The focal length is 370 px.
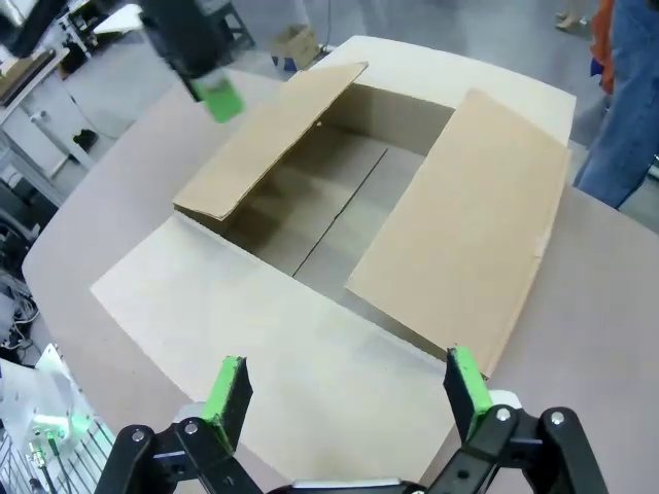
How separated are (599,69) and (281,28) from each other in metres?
1.999

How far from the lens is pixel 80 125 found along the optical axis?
2.295 metres

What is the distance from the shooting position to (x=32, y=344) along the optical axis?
4.847 feet

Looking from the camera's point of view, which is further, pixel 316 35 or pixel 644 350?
pixel 316 35

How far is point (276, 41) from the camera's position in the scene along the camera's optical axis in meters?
1.863

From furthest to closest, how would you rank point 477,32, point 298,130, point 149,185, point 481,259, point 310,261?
point 477,32 > point 149,185 > point 310,261 > point 298,130 > point 481,259

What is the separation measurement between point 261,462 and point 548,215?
360 mm

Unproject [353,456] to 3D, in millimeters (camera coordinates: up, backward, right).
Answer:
(-132, -220, 15)

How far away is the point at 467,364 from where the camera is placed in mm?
130

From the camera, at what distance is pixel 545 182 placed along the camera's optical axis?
11.40 inches

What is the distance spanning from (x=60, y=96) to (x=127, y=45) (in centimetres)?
87.9

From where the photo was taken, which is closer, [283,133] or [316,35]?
[283,133]

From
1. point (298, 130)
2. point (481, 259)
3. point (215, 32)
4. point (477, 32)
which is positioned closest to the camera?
point (215, 32)

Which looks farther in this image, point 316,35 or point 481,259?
point 316,35

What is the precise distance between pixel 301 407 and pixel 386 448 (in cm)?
6.5

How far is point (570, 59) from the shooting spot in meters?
1.590

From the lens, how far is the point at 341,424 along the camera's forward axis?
23.5cm

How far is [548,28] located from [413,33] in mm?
893

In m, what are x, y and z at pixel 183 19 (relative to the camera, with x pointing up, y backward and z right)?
(0.130, -0.166, -0.081)

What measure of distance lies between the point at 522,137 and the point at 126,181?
2.027 feet

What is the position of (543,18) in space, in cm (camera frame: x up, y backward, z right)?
(155.4, -181.0, 139.4)

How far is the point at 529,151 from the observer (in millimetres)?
300

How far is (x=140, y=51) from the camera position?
280.9 centimetres
